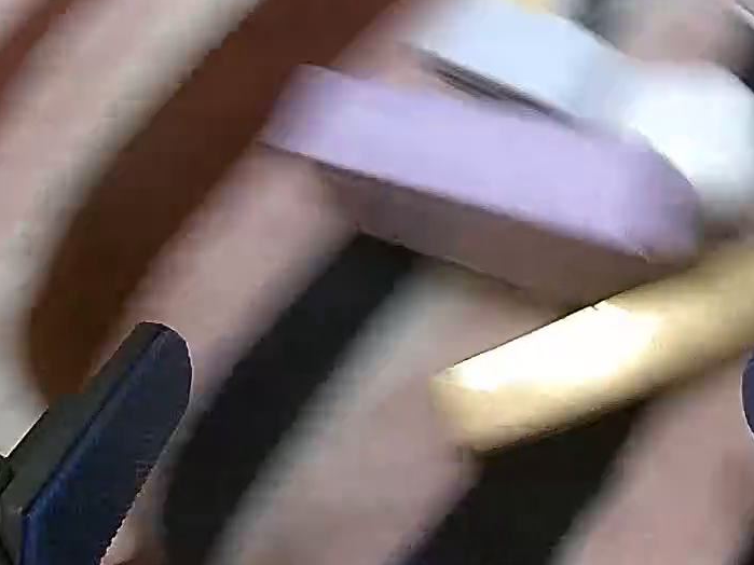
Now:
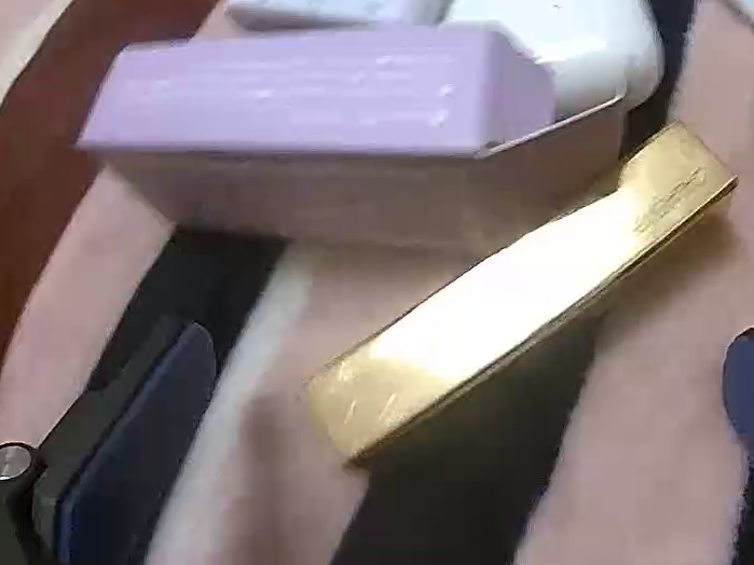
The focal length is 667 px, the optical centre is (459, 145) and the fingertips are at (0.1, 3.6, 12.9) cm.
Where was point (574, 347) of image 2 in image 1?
[647, 401]
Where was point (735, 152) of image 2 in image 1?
out of view
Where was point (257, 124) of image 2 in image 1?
[448, 178]
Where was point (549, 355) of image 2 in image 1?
[627, 402]
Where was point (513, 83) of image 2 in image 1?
[668, 200]
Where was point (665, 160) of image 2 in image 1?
[750, 274]
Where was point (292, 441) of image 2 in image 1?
[410, 425]
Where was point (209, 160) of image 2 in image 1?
[399, 194]
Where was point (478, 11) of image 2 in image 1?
[629, 110]
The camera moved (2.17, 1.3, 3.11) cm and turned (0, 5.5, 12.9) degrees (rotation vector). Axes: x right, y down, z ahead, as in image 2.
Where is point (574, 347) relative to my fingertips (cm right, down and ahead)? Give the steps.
Match in image 1: (647, 401)
Lens distortion: too large to triangulate
Depth ≈ 11.8 cm
Right of the camera = (x - centre x) * depth / focal length = (574 - 459) * 11.8 / 667 = 2.0 cm
Down from the camera = (y - centre y) * depth / focal length = (347 - 145) * 11.8 / 667 = 3.6 cm
Offset = (right, down, depth) - fingertips = (2.0, 3.6, 11.8) - (0.1, 3.6, 12.9) = (1.9, 0.0, -1.1) cm
Between the fingers? maybe
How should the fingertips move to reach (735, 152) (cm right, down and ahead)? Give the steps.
Match in image 1: out of view, so can't triangulate
Depth ≈ 13.2 cm
Right of the camera ≈ 5.8 cm
Down from the camera ≈ 0.1 cm
Offset = (right, down, depth) - fingertips = (5.8, 0.1, 13.2) - (0.1, 3.6, 12.9) = (5.7, -3.5, 0.3) cm
Between the fingers? no
